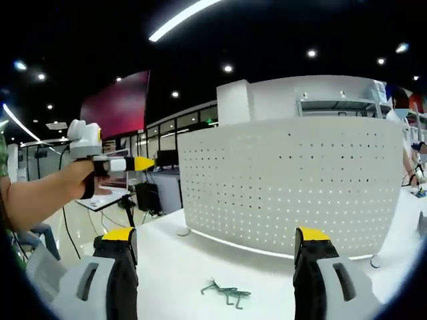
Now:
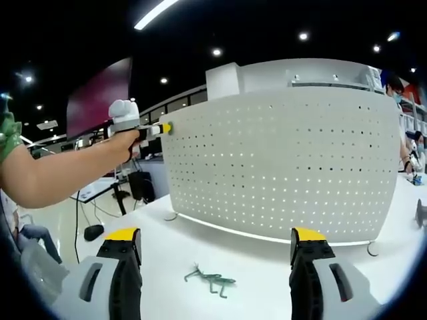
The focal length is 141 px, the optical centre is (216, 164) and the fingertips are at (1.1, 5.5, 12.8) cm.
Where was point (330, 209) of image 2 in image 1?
[337, 227]
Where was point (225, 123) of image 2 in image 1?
[235, 147]
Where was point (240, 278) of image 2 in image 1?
[255, 291]
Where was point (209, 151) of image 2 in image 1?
[221, 173]
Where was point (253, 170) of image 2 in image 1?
[262, 191]
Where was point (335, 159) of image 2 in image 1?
[338, 182]
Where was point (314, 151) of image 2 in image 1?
[320, 174]
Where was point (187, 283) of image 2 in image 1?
[204, 296]
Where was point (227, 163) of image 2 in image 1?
[237, 183]
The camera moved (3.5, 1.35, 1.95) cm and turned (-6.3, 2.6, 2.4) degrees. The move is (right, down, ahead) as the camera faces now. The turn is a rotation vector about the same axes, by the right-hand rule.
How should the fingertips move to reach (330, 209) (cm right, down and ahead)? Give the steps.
In image 1: (337, 227)
Lens distortion: too large to triangulate
Estimated depth ~ 22.5 cm
Right of the camera ~ 25.4 cm
Down from the camera ~ 9.8 cm
Offset = (right, down, depth) - fingertips = (25.4, 9.8, 22.5) - (1.1, 5.5, 12.8) = (24.3, 4.3, 9.7) cm
Between the fingers? no
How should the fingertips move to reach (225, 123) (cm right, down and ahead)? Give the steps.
In image 1: (235, 147)
Lens distortion: small
With the camera's turn undone = (235, 147) rotated by (6.3, -2.6, -2.4) degrees = (228, 130)
Parallax in y = 130 - 123 = 7 px, too small to triangulate
Estimated depth ~ 32.3 cm
Right of the camera ~ 2.1 cm
Down from the camera ~ -9.8 cm
Offset = (right, down, depth) - fingertips = (2.1, -9.8, 32.3) - (1.1, 5.5, 12.8) = (1.0, -15.3, 19.5) cm
Between the fingers? no
